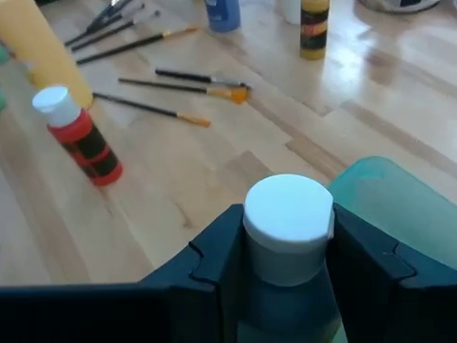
If the yellow bottle at [311, 15] tows the blue-grey bottle at [222, 10] behind it, which way is the pair heading in the image, left or right?
=> right
Reading the scene left to right like a line of text, which comes first, the blue-grey bottle at [222, 10] or the white cap at [54, 104]?
=> the white cap
If this photo were mirrored horizontally, would the yellow bottle at [311, 15] appear to the left or right of the red bottle at [72, 128]?
=> left
For a narrow frame that holds only half the photo, left or right, which half should go in so the white cap at [54, 104] is included?
=> left
If you ran a tape measure from the lens to each object, which of the blue-grey bottle at [222, 10] or the red bottle at [72, 128] would give the larger reading?
=> the blue-grey bottle
Which of the red bottle at [72, 128] or the yellow bottle at [311, 15] leaves more empty space between itself and the top of the image?
=> the red bottle
